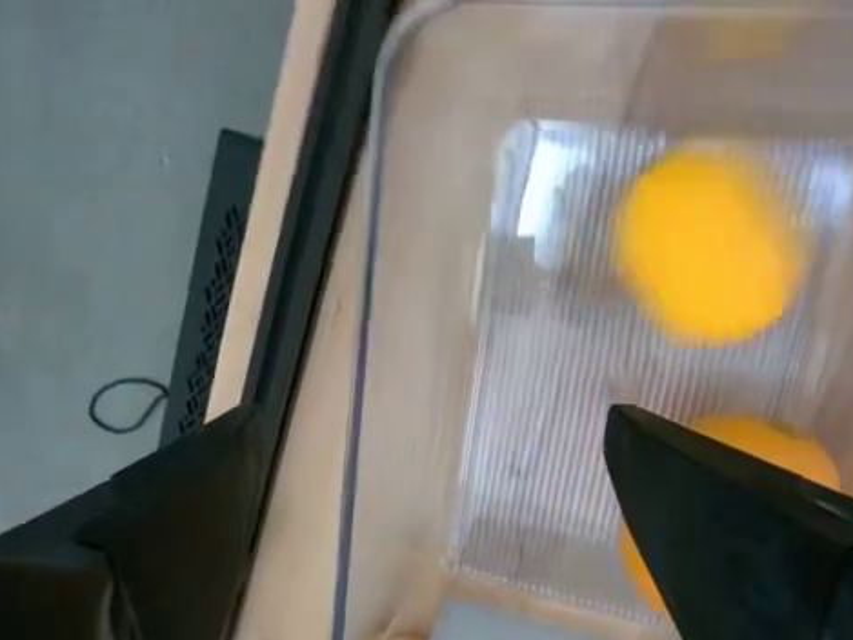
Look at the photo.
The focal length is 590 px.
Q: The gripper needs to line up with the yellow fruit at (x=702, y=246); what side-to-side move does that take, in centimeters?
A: Probably 8.8 cm right.
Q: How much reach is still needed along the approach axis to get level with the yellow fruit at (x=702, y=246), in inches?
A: 3.2 in in the pointing direction.
